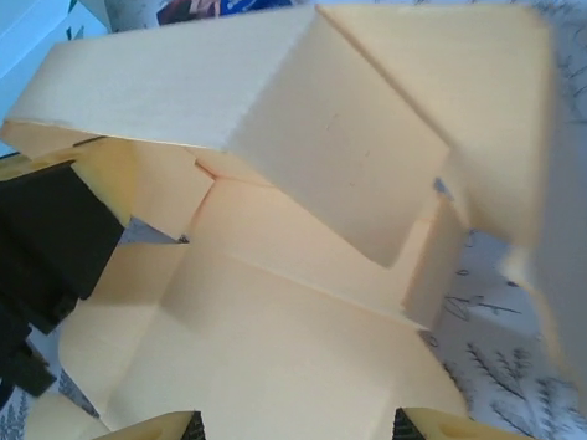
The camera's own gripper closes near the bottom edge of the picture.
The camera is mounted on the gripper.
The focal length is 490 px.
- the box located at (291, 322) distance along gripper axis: 11.3 centimetres
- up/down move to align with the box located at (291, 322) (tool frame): down: 5.0 centimetres
